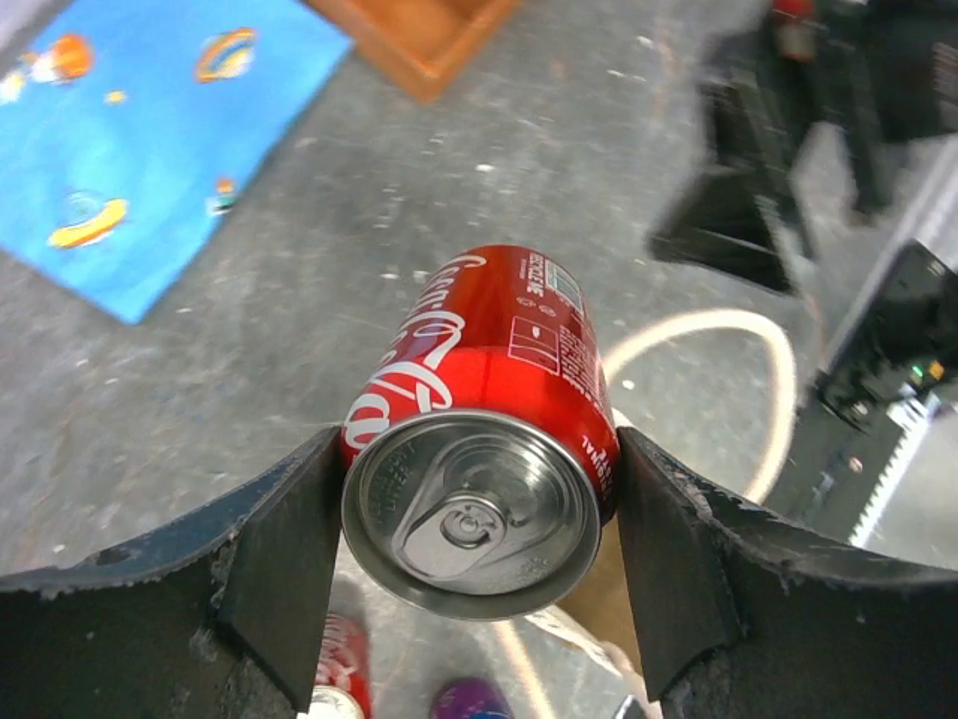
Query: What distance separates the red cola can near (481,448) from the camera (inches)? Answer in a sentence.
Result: Measured from the camera, the red cola can near (481,448) is 4.5 inches away.
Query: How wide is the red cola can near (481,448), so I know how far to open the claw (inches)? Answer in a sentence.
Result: The breadth of the red cola can near (481,448) is about 2.3 inches.
